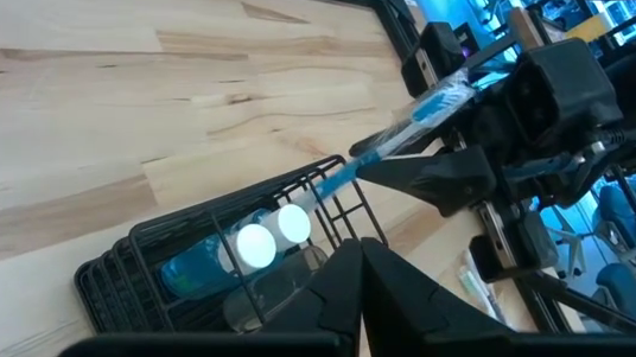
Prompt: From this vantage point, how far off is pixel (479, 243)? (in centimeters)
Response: about 26.2 centimeters

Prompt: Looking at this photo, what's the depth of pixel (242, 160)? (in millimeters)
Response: about 339 millimeters

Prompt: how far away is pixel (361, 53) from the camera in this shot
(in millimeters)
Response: about 552 millimeters

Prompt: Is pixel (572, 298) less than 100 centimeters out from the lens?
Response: yes

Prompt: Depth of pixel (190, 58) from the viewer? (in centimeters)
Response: about 34.5 centimeters

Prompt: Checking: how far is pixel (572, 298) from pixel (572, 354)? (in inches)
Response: about 25.1 inches

